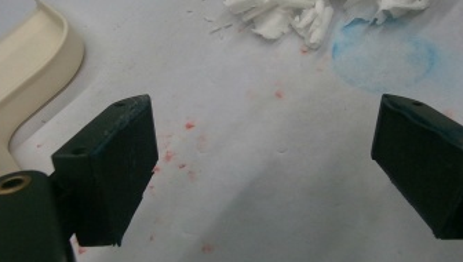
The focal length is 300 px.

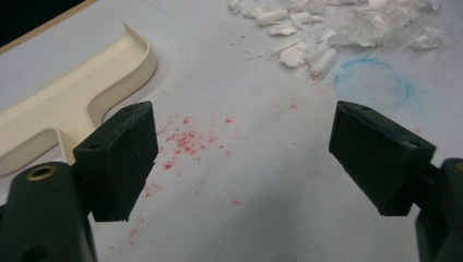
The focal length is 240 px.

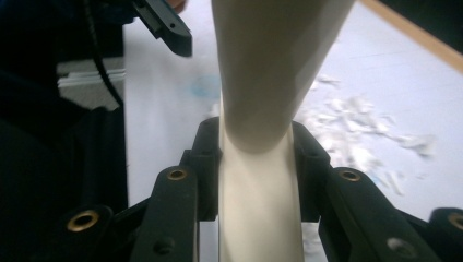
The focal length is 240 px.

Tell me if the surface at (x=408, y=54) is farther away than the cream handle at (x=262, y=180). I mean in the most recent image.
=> yep
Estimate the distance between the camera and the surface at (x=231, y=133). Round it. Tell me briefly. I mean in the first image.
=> 0.14 m from the camera.
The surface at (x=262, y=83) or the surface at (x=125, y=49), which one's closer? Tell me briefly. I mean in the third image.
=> The surface at (x=262, y=83), by the look of it.
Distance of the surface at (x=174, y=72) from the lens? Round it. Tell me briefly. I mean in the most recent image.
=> Maybe 0.32 m.
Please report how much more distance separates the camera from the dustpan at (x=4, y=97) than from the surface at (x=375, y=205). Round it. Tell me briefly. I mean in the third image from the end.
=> 0.06 m, approximately.
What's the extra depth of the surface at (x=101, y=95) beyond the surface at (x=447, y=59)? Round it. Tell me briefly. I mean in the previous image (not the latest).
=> About 0.03 m further away.
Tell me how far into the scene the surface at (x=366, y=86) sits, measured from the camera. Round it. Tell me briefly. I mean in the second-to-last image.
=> Somewhere near 0.16 m.
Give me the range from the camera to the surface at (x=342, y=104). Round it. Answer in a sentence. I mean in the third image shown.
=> I'd say 0.30 m.
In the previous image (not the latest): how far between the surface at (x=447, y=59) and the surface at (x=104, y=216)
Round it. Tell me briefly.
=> ~0.21 m
